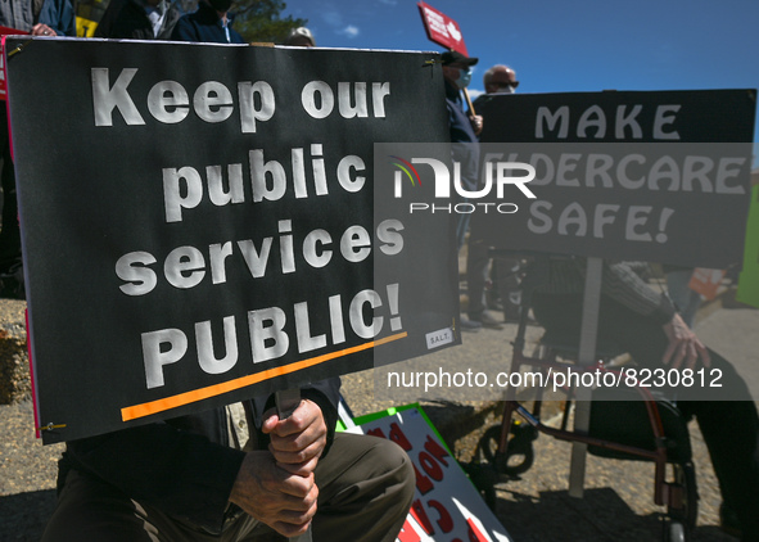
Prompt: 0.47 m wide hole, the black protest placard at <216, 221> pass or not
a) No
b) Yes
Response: a

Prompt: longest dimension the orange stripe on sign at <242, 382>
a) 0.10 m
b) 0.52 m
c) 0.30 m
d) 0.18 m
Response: b

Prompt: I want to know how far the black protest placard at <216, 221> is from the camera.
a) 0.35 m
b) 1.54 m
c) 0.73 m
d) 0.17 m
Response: b

